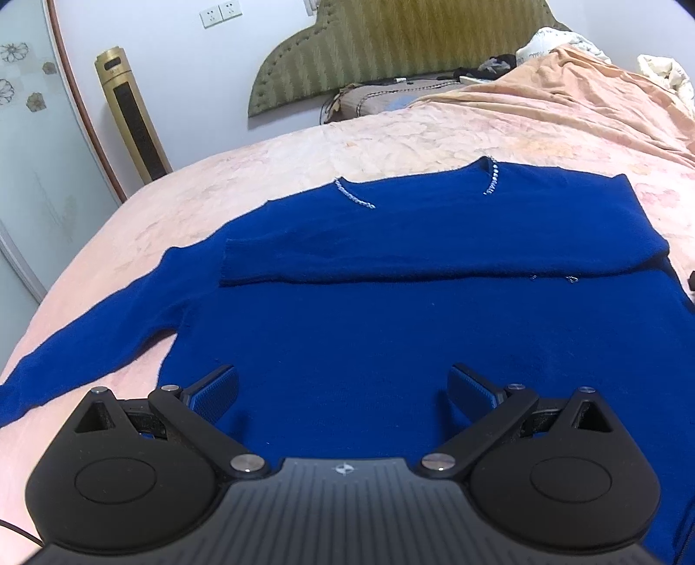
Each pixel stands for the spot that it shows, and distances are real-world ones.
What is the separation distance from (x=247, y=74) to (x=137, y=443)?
1494mm

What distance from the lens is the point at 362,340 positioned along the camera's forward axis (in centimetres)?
20.5

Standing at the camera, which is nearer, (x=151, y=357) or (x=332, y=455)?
(x=332, y=455)

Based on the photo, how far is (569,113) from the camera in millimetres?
415

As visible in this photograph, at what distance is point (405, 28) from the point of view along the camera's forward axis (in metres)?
1.111

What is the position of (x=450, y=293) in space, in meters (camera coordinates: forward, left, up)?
(0.217, -0.075, -0.003)

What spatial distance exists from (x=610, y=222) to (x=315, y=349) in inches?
11.28

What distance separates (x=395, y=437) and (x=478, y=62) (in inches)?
70.42

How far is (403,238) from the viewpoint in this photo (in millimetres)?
270

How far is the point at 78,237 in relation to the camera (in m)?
0.926

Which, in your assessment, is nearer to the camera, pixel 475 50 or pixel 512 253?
pixel 512 253

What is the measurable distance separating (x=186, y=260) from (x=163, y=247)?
90 mm

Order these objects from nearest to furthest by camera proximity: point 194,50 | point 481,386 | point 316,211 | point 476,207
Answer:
point 481,386 < point 476,207 < point 316,211 < point 194,50

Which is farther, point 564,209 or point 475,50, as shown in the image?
point 475,50

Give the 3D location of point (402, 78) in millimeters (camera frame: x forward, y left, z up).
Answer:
(1266, -279, 974)

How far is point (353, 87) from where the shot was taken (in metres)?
1.204

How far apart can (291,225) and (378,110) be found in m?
0.761

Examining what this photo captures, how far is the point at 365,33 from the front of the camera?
1105 millimetres

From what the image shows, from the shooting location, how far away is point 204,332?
0.238 meters

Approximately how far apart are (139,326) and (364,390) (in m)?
0.219

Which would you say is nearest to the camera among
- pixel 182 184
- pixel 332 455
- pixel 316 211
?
pixel 332 455

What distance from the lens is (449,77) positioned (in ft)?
3.719

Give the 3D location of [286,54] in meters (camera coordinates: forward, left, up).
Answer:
(1.109, 0.239, 0.995)
